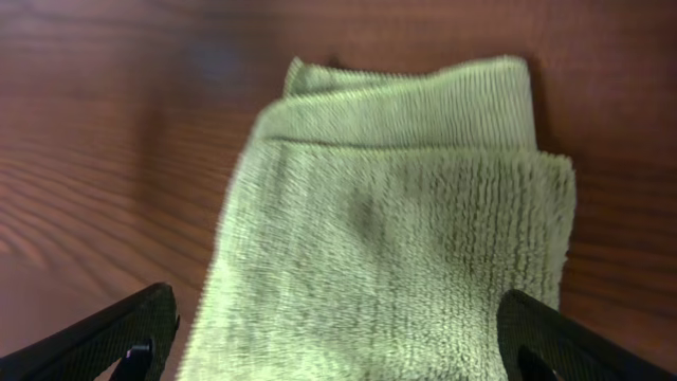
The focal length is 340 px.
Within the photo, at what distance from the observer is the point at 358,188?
0.540ft

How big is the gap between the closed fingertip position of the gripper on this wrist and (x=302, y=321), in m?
0.07

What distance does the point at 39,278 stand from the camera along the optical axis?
0.27 meters

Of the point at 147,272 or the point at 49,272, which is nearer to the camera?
the point at 147,272

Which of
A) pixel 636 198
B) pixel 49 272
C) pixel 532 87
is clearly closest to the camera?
pixel 636 198

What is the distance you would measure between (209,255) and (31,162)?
9.25 inches

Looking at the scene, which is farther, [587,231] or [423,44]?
[423,44]

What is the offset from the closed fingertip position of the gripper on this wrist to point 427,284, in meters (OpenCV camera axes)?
(0.039, 0.005, 0.048)

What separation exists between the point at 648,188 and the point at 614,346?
0.308 feet

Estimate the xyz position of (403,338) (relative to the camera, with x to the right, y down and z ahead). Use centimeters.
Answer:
(2.9, 6.2, 14.3)

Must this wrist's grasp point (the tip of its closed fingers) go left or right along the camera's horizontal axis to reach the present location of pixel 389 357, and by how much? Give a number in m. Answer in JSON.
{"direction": "right", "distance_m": 0.023}

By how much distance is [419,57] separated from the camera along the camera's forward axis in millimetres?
172

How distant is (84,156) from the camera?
0.28 meters

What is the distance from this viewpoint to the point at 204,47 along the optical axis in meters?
0.24

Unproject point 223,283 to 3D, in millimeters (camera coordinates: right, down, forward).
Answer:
(-59, 50, 182)

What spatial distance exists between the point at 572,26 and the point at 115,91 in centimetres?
30.7

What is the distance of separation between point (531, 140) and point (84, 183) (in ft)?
1.01

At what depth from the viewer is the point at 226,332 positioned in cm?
17.5

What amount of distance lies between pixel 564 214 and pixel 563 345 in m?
0.08

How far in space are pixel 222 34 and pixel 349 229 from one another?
16.7 cm

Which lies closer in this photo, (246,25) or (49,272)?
(246,25)

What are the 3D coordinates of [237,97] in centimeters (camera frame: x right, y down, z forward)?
(-6.2, -5.8, 21.8)

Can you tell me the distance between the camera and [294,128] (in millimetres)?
187

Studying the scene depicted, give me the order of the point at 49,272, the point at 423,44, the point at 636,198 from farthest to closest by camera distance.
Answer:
the point at 49,272 → the point at 423,44 → the point at 636,198

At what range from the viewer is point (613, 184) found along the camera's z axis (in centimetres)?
13.0

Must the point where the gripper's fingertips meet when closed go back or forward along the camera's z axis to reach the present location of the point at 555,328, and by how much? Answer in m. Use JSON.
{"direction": "back", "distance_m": 0.024}

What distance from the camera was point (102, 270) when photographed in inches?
9.51
